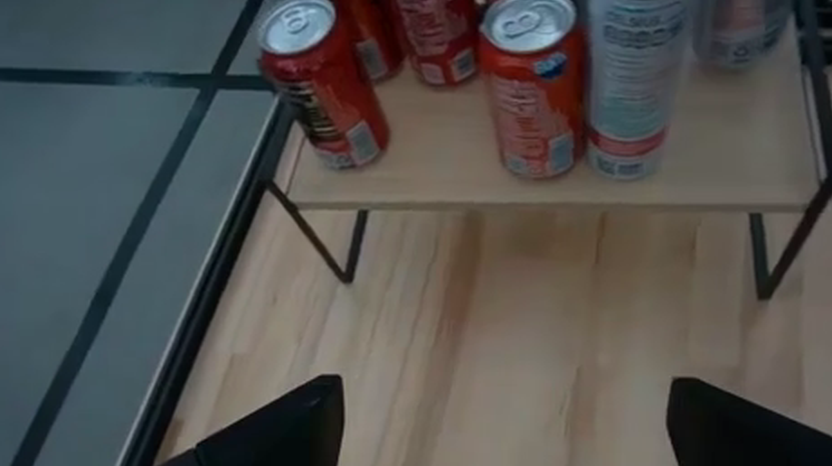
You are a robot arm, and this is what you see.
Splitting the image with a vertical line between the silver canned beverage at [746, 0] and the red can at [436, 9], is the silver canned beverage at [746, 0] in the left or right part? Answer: Right.
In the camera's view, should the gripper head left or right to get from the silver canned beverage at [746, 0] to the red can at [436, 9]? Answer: Left.
